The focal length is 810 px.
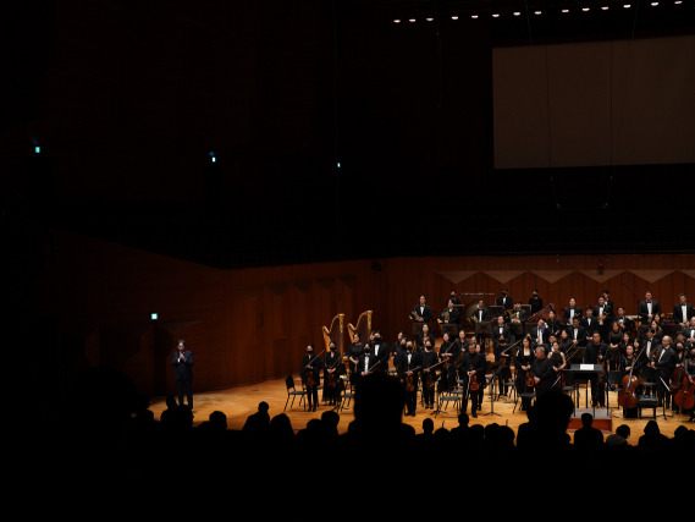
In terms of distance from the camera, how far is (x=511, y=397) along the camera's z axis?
51.1 ft

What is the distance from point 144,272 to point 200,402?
2827 mm

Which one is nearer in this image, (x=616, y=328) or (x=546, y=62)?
(x=616, y=328)

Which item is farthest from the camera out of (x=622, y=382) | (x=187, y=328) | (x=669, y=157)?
(x=669, y=157)

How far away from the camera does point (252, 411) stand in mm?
14884

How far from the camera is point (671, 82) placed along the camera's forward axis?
20363 millimetres

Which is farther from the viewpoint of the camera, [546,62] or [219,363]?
[546,62]

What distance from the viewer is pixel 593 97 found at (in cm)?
2099

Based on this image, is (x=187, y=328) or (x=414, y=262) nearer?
(x=187, y=328)

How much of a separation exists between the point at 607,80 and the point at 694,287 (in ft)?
18.7

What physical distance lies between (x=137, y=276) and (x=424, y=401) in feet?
20.1

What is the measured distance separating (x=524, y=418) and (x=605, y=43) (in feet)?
37.2

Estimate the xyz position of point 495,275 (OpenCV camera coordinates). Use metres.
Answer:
(3.94, 0.39, 21.64)

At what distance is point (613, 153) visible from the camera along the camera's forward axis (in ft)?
69.3

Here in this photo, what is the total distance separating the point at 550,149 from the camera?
21644 mm

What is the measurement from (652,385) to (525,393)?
215 cm

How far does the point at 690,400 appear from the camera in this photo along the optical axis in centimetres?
1304

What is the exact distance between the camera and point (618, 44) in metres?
20.5

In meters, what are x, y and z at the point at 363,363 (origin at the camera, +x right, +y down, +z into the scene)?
(0.29, 1.87, 14.85)

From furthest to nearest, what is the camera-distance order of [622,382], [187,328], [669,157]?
[669,157]
[187,328]
[622,382]

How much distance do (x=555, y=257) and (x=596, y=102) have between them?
4.16 metres

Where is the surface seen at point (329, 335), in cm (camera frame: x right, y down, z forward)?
(-40, 161, 1756)

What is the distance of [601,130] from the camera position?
832 inches
